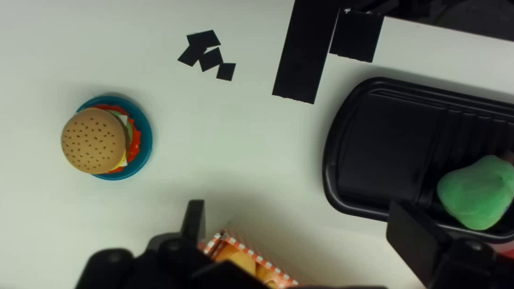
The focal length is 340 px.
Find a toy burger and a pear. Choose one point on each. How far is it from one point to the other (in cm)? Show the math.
Toy burger: pixel (96, 141), depth ≈ 34.7 cm
Pear: pixel (480, 192), depth ≈ 35.6 cm
Difference across the image ≈ 40.2 cm
Depth difference = 35.6 - 34.7 = 0.9 cm
Total distance = √(difference across the image² + depth difference²) = √(40.2² + 0.9²) = 40.2 cm
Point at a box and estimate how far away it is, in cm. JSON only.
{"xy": [250, 252], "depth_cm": 33.1}
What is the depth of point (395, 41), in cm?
38.5
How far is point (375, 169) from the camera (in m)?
0.41
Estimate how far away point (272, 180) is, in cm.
42.0
